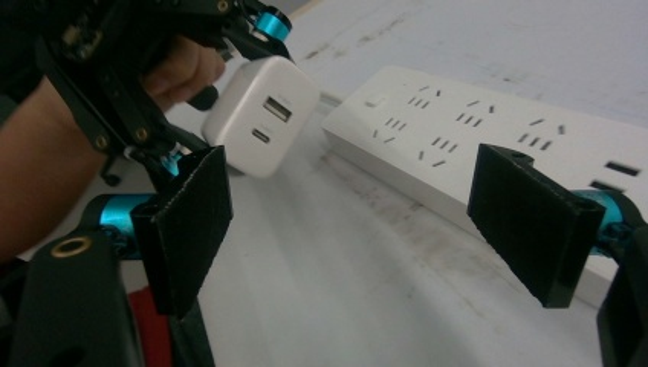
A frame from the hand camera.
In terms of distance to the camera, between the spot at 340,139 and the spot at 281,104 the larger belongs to the spot at 340,139.
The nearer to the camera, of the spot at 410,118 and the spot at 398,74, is the spot at 410,118.
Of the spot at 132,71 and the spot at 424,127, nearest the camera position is the spot at 132,71.
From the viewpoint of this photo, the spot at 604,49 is 25 cm away.
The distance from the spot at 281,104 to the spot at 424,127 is 12 cm.
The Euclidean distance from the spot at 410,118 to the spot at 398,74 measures 6 cm.
